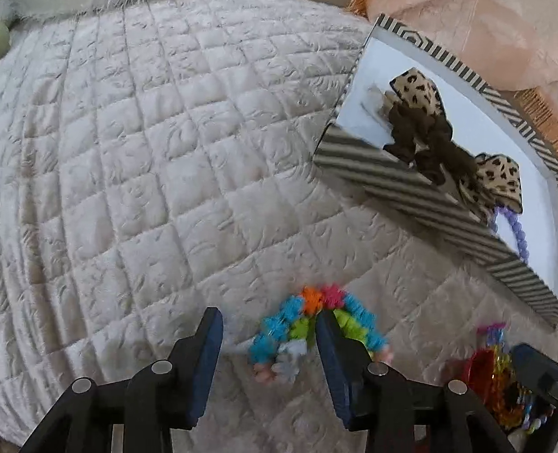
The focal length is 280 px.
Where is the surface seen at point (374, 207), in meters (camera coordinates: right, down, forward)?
(0.057, -0.012, 0.160)

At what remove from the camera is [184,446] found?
0.296ft

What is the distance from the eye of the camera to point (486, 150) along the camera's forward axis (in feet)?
0.71

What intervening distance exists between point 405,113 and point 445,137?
0.092 feet

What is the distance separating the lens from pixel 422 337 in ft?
0.44

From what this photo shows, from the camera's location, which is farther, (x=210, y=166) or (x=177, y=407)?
(x=210, y=166)

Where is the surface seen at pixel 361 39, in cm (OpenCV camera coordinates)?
(9.3, -21.0, 24.6)

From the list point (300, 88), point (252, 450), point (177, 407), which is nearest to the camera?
point (177, 407)

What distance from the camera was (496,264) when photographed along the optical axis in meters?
0.15

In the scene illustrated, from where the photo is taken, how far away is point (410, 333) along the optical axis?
13.4 centimetres

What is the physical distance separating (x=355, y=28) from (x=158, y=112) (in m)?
0.25

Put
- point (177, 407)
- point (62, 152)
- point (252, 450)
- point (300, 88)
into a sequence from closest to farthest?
point (177, 407)
point (252, 450)
point (62, 152)
point (300, 88)

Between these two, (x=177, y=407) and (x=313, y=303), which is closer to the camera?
(x=177, y=407)

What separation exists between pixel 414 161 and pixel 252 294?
0.12 meters

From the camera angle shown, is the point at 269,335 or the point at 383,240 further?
the point at 383,240

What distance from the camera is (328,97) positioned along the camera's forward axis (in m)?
0.19

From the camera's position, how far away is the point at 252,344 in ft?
0.37

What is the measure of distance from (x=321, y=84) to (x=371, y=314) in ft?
0.56

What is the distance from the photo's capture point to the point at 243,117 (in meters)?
0.17

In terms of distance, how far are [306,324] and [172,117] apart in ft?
0.47

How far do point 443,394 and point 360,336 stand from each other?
0.06 meters

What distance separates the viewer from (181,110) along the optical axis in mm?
161

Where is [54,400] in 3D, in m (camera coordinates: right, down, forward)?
(-0.113, 0.084, 0.082)
